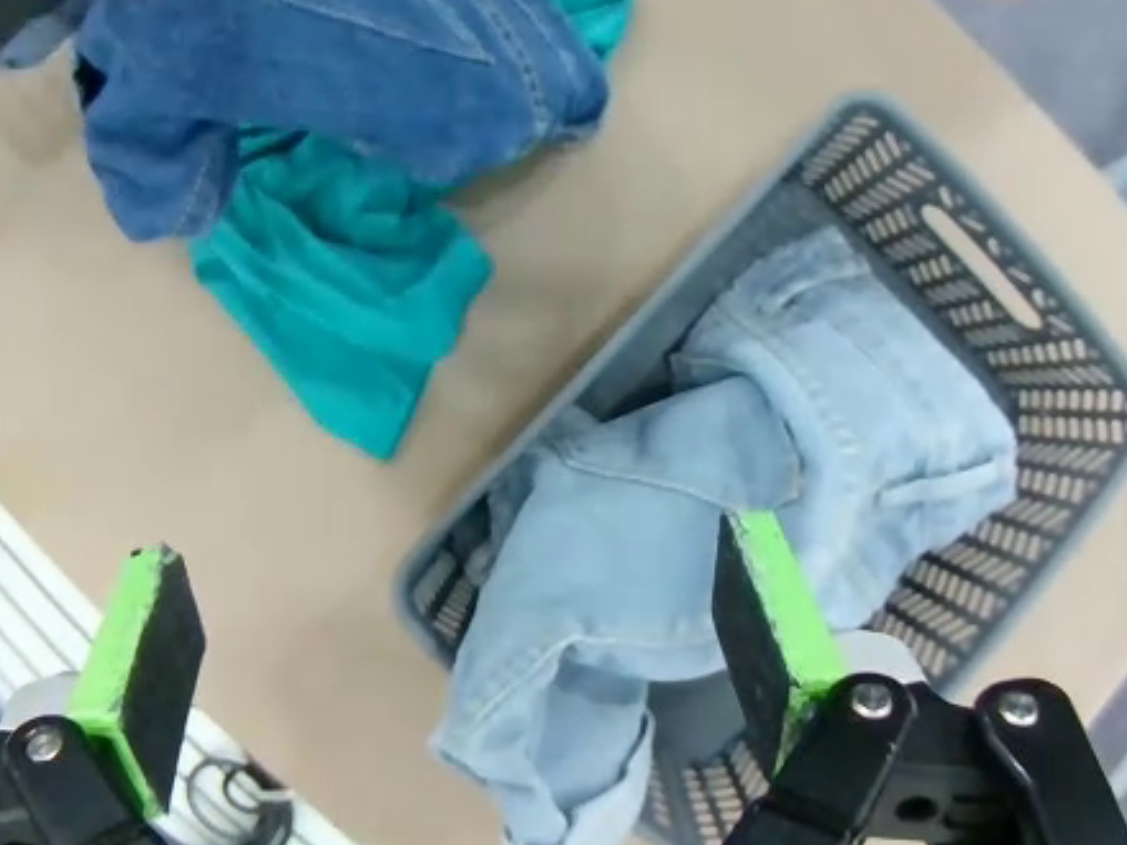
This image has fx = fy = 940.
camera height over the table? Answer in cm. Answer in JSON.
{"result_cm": 49.4}

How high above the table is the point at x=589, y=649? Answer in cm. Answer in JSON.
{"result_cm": 16.7}

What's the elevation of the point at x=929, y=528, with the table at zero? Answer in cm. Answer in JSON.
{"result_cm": 12.0}

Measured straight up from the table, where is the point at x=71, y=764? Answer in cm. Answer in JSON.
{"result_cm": 40.8}

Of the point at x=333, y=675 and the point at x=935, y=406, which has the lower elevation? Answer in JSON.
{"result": "point at x=333, y=675"}

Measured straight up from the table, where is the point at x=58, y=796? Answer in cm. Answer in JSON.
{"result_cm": 41.2}

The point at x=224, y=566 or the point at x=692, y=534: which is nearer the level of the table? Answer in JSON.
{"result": "point at x=224, y=566"}

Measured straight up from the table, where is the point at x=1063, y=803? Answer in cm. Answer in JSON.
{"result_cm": 41.6}

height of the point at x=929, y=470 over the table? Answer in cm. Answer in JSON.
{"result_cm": 13.7}

